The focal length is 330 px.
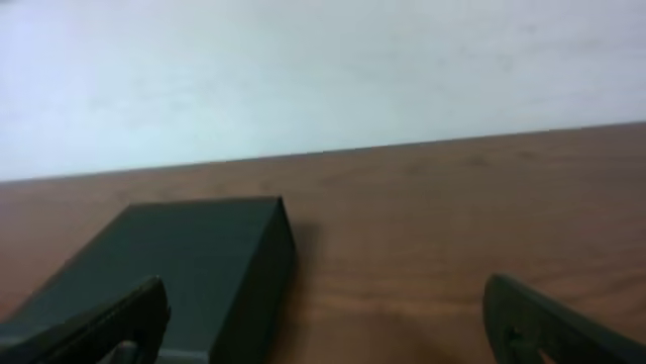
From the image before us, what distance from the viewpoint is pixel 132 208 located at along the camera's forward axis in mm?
384

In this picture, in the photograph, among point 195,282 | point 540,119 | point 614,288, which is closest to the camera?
point 195,282

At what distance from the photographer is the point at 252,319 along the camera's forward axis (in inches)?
10.59

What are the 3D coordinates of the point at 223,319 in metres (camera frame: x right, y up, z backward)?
(-0.068, -0.097, -0.229)

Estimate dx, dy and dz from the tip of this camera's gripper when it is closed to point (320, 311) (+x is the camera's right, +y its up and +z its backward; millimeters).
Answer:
(0, -93, -224)

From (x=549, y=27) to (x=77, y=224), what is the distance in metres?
0.795

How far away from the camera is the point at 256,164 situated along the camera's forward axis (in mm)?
618

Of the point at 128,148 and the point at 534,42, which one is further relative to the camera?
the point at 128,148

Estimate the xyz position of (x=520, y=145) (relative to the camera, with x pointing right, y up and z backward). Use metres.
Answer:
(0.315, 0.056, -0.513)

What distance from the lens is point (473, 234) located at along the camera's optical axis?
14.57 inches

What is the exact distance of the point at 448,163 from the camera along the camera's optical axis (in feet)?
1.654

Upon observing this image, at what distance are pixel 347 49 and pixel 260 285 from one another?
1.311ft

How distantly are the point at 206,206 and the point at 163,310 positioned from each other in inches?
10.88

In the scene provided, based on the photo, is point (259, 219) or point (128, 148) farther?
point (128, 148)

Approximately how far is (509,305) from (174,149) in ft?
2.350

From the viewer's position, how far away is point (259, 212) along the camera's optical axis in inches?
13.01

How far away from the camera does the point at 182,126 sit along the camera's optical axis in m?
0.662

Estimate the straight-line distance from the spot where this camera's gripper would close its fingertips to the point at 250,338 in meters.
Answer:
0.199

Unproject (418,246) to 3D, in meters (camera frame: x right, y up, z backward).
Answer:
(0.111, -0.074, -0.370)

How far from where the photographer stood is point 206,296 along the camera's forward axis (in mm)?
248

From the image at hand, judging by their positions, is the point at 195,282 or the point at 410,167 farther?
the point at 410,167

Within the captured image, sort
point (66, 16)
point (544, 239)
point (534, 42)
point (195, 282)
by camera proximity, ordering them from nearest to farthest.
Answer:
1. point (195, 282)
2. point (544, 239)
3. point (534, 42)
4. point (66, 16)

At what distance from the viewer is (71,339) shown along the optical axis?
62 millimetres

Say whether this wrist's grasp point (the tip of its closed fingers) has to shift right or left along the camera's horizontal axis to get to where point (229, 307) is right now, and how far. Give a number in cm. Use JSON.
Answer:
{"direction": "left", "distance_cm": 6.6}

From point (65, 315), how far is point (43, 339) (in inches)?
10.22

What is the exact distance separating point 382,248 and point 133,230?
0.272 meters

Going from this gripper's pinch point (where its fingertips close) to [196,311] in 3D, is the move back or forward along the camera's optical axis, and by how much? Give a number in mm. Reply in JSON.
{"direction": "forward", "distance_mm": 143}
